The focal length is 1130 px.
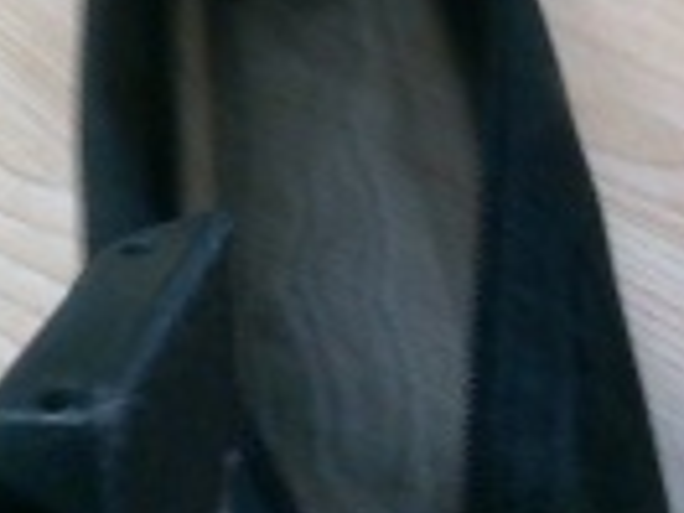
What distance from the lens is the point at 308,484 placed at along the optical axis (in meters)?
0.20

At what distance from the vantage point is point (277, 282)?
0.23 m

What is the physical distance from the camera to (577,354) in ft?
0.45

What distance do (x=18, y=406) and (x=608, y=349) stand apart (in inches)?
3.50

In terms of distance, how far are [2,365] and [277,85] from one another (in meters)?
0.09

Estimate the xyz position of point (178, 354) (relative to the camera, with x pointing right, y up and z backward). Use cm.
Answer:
(-1.2, -0.7, -8.4)

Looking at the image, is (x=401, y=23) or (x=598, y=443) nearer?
(x=598, y=443)

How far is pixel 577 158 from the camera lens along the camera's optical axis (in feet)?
0.52

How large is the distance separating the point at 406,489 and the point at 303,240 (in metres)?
0.06

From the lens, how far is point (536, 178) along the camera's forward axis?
0.15 meters

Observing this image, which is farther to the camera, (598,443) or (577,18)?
(577,18)

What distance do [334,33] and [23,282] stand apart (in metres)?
0.09

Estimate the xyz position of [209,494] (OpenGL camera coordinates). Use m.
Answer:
(-0.011, -0.020, -0.093)

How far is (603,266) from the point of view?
0.493ft

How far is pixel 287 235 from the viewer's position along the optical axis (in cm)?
23.8

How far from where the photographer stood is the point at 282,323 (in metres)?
0.23

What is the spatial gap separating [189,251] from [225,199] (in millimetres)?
151

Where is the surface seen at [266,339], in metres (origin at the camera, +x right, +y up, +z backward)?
(-0.014, -0.016, -0.224)

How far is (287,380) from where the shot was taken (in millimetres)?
218
